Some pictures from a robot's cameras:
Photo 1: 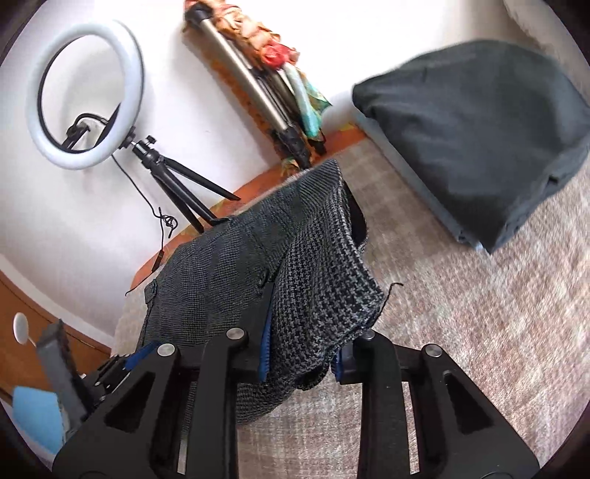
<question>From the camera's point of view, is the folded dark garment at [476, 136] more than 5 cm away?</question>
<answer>yep</answer>
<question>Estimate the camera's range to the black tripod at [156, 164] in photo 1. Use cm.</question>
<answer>26.1</answer>
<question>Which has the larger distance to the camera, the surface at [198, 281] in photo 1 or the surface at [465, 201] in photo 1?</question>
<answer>surface at [198, 281] in photo 1</answer>
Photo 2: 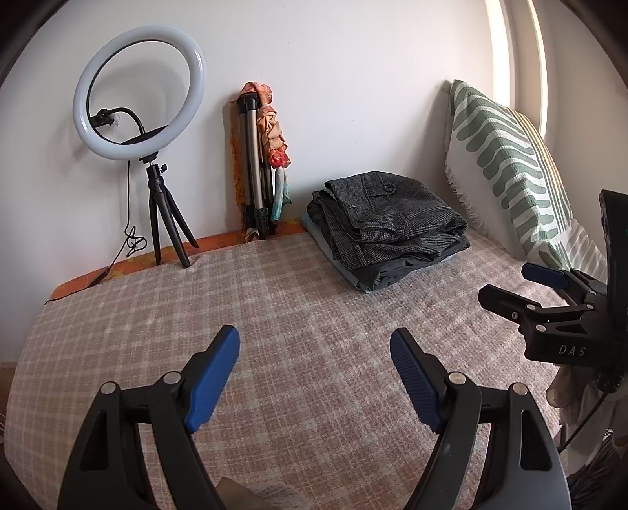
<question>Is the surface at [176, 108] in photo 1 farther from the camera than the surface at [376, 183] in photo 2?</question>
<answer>nope</answer>
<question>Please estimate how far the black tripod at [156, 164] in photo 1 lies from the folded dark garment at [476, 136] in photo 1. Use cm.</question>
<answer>35.7</answer>
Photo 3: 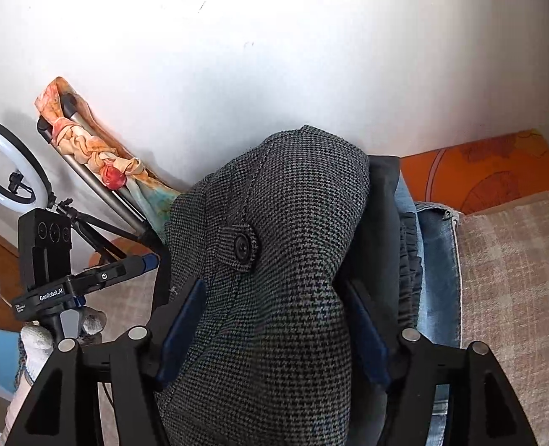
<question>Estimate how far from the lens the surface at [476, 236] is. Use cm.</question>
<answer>16.2</answer>
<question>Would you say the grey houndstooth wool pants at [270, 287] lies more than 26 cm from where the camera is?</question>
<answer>nope</answer>
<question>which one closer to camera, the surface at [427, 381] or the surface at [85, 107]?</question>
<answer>surface at [427, 381]</answer>
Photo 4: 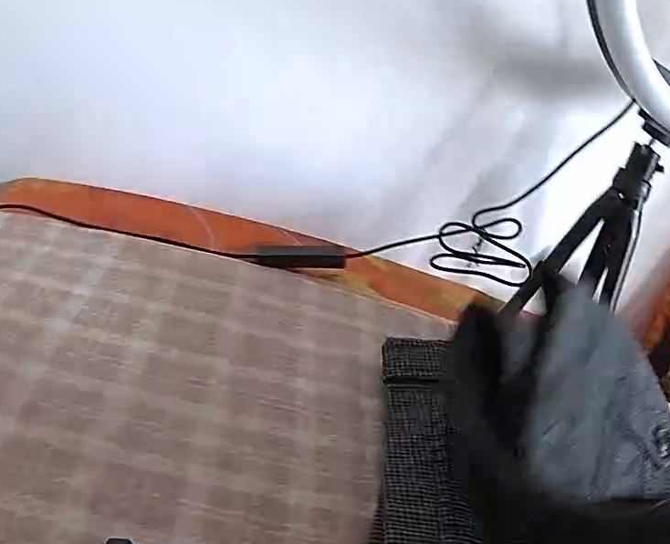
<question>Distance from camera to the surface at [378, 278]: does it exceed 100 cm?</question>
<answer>nope</answer>
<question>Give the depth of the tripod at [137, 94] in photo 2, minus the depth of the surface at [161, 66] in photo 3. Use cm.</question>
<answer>4.9</answer>
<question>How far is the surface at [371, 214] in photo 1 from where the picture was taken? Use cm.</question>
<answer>20.4</answer>
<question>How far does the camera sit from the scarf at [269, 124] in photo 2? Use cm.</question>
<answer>35.9</answer>
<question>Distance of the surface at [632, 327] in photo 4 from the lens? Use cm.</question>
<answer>52.0</answer>
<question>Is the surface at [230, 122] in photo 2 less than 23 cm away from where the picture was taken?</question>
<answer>nope</answer>
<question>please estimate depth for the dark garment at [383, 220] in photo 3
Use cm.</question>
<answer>12.4</answer>
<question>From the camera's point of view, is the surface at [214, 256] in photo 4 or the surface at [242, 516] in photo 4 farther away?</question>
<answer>surface at [214, 256] in photo 4</answer>
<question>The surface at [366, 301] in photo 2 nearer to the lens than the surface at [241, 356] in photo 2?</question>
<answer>nope</answer>
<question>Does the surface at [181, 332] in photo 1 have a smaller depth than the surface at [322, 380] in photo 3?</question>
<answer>nope</answer>
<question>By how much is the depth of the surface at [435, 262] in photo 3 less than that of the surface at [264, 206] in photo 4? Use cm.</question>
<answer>32.8</answer>
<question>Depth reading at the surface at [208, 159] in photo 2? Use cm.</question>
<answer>41.1</answer>
